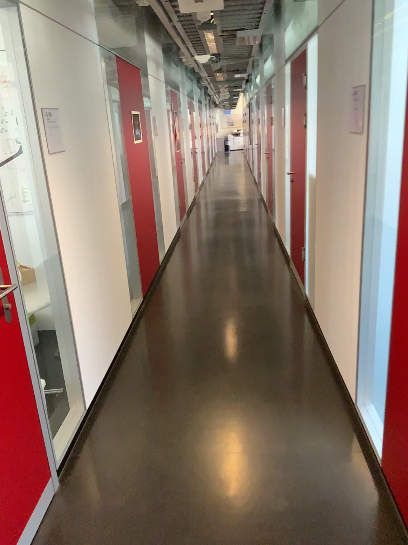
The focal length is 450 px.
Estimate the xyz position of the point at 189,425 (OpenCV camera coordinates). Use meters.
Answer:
(-0.08, 0.88, 2.49)

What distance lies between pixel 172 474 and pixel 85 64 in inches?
93.8

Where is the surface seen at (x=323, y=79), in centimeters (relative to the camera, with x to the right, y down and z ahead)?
(78, -122, 294)

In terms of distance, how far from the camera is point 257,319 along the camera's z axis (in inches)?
149

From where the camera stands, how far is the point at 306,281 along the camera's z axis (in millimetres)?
4062

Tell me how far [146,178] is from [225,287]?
4.52 feet

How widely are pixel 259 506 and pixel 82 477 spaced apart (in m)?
0.85

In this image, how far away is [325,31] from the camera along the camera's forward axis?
2830mm

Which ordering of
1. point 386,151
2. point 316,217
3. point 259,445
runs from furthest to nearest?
point 316,217, point 259,445, point 386,151

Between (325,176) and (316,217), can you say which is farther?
(316,217)

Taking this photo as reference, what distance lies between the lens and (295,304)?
403cm

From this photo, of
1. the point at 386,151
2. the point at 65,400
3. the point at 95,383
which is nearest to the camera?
the point at 386,151

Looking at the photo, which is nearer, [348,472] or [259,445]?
[348,472]

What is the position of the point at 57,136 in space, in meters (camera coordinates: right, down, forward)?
(-0.73, -0.65, 2.25)

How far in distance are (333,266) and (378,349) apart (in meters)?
0.72

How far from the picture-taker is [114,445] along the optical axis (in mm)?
2373

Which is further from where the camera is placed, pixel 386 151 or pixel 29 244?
pixel 29 244

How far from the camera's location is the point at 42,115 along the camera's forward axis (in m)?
2.11

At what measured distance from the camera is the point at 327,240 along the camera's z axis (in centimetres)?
292

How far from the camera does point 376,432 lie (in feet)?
6.63

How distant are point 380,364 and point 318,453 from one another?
53 cm

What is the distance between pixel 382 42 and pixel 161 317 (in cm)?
271

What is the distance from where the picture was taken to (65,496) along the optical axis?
81.2 inches
